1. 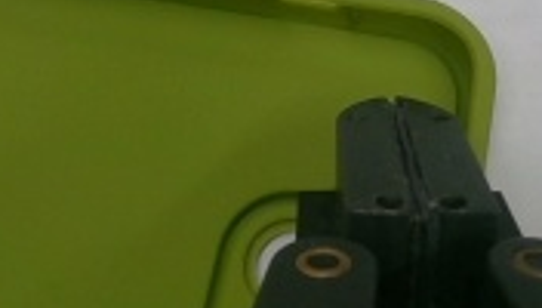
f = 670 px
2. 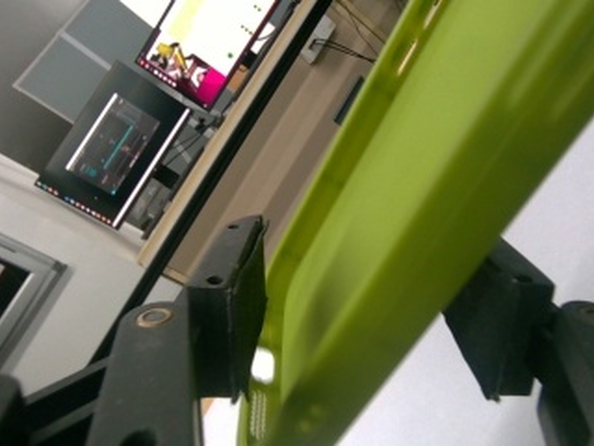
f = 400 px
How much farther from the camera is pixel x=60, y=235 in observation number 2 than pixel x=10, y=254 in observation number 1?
45.6 in.
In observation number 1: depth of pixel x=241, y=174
~4.6 in.
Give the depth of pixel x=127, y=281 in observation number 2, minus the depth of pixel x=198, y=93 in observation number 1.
47.8 in.
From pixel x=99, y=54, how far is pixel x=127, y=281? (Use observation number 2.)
~52.8 in.
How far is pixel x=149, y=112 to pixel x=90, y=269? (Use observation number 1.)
~1.1 in.
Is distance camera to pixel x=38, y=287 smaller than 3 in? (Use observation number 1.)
No.
